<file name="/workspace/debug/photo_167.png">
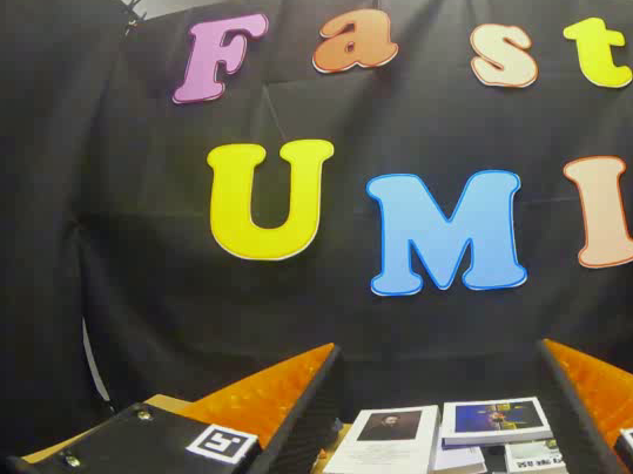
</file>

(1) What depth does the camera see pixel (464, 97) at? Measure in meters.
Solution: approximately 0.841 m
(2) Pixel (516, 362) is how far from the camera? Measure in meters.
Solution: approximately 0.755 m
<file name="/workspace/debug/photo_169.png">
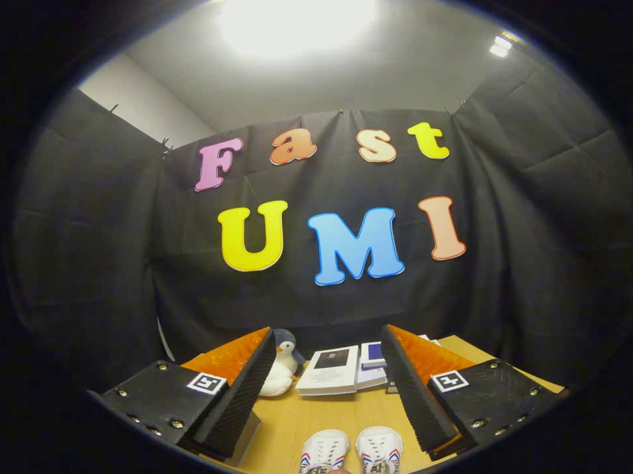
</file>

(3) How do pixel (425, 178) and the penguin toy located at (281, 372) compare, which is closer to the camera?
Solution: the penguin toy located at (281, 372)
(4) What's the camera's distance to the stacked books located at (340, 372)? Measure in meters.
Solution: approximately 0.476 m
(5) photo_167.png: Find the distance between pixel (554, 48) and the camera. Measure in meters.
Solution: approximately 0.784 m
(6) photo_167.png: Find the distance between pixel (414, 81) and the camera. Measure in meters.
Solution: approximately 0.881 m
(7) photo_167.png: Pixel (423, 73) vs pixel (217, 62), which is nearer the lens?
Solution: pixel (423, 73)
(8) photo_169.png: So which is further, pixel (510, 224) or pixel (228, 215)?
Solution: pixel (228, 215)
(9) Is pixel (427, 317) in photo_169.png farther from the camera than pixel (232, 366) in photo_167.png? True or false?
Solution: false
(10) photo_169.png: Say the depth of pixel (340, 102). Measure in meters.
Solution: approximately 1.984 m
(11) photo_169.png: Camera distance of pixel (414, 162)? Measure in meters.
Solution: approximately 0.894 m
